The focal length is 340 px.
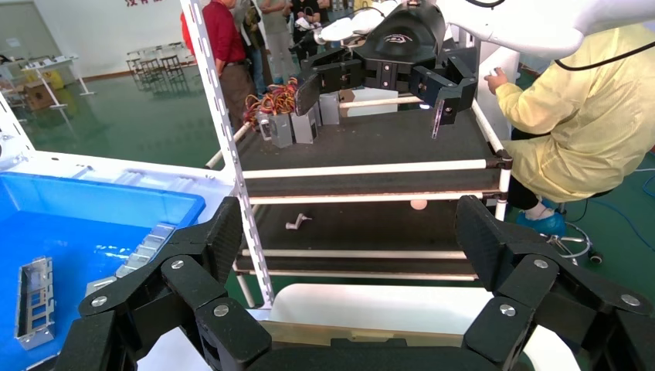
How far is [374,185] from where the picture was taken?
3.691 ft

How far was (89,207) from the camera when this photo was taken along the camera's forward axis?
0.546 meters

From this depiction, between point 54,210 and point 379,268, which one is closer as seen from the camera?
point 54,210

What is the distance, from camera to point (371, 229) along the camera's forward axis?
1467mm

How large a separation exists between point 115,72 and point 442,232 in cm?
586.2

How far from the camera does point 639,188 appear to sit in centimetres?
220.8

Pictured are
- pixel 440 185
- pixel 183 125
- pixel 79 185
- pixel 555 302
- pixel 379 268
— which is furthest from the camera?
pixel 183 125

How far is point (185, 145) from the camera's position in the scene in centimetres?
360.1

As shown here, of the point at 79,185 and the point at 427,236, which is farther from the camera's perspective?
the point at 427,236

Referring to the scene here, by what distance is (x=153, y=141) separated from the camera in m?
3.654

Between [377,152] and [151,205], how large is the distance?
90.0 centimetres

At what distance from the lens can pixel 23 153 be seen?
0.700 metres

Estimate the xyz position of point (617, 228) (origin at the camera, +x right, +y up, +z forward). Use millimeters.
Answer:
(1629, -219, 1875)

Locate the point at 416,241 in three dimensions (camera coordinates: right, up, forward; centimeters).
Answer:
(35.9, -21.1, 136.5)

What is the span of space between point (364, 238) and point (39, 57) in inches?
236.33

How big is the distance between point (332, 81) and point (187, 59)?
5.731 meters

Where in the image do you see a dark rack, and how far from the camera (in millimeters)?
[371,147], 1328 millimeters

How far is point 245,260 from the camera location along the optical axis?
1.374 m
